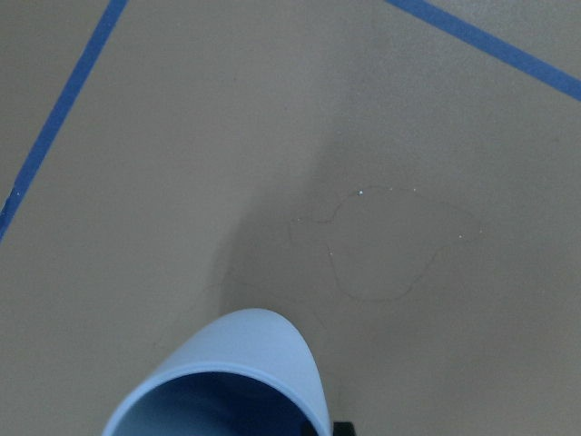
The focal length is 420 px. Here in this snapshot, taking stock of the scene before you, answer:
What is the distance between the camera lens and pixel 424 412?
0.242m

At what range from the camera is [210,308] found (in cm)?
24.9

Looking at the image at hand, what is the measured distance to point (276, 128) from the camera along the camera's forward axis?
0.245 m

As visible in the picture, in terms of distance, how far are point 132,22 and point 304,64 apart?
0.349 feet

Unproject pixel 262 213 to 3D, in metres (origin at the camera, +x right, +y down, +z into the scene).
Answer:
(-0.016, -0.001, 0.246)

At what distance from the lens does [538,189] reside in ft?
0.773

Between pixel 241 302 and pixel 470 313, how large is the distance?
133 mm

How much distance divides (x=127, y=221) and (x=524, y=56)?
0.813ft

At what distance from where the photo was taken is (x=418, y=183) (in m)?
0.240

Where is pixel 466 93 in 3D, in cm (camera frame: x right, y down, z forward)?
(9.9, -7.0, 23.7)

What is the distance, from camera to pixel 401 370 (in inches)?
9.56

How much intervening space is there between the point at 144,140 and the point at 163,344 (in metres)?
0.123

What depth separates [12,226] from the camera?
256 millimetres

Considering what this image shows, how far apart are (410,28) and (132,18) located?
16.3 centimetres

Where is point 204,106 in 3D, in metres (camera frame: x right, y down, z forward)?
(-0.051, -0.065, 0.247)

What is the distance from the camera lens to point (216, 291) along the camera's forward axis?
0.249 meters

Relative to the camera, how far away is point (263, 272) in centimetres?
24.7

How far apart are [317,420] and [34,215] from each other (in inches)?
8.52
